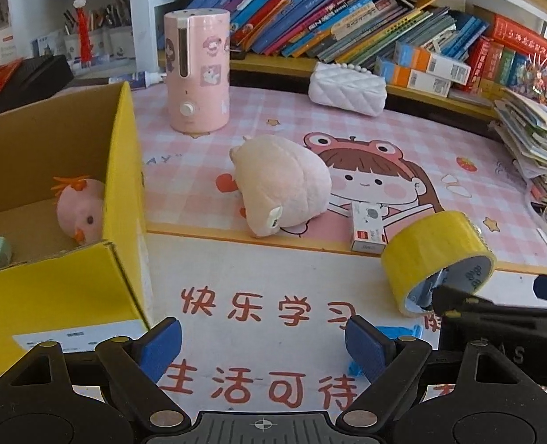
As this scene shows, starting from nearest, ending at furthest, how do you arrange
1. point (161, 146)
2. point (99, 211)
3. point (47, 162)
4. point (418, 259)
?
point (418, 259) < point (99, 211) < point (47, 162) < point (161, 146)

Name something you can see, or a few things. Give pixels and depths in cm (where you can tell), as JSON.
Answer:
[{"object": "small white-red carton", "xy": [368, 227], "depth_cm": 29.4}, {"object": "yellow cardboard box", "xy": [121, 185]}, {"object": "pink canister", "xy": [197, 70], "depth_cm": 35.8}, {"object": "small pink chick toy", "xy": [81, 213], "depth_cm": 23.7}, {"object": "pink plush", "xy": [280, 185], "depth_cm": 25.4}, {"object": "white quilted case", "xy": [347, 88], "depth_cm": 46.8}]

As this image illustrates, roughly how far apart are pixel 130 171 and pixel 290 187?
0.400 ft

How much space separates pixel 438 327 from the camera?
239 millimetres

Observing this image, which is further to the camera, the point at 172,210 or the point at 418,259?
the point at 172,210

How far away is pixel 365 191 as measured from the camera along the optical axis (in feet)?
1.178

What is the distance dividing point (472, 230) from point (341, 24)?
497 mm

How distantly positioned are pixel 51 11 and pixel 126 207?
88.1 cm

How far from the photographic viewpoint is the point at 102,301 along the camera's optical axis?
14.8 cm

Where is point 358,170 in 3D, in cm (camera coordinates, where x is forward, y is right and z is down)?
(38.9, 10.3, -6.3)

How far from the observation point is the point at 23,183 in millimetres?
281

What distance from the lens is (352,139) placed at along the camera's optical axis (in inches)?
17.50

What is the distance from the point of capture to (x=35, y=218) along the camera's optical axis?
28.7cm

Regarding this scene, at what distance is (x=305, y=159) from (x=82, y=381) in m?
0.227

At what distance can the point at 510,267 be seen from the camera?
294mm

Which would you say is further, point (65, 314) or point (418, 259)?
point (418, 259)

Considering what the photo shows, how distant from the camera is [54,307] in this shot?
5.44 inches

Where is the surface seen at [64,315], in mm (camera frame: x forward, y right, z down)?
(145, -111, 48)
